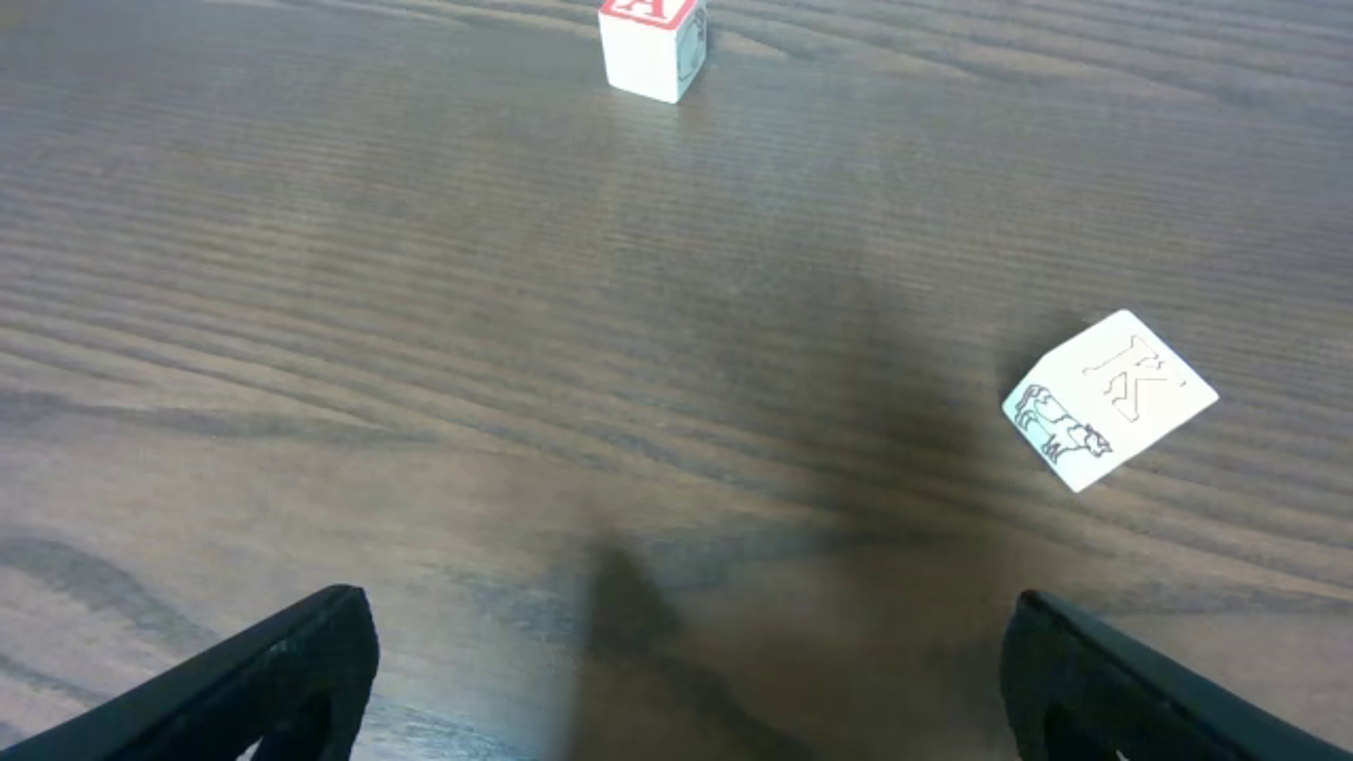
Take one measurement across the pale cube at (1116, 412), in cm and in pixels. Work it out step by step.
Real size ≈ 3.2 cm
Edges: (1068, 341), (1143, 451)
Size in pixels = √((1143 - 1068)² + (451 - 341)²) = 133 px
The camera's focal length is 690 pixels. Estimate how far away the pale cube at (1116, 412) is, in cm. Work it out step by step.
Distance = focal length · real size / size in pixels = 690 · 3.2 / 133 = 16.6 cm
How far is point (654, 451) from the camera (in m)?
0.194
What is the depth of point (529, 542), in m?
0.183
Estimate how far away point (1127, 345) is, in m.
0.171
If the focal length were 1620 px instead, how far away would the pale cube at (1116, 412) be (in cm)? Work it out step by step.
Distance = focal length · real size / size in pixels = 1620 · 3.2 / 133 = 39.0 cm
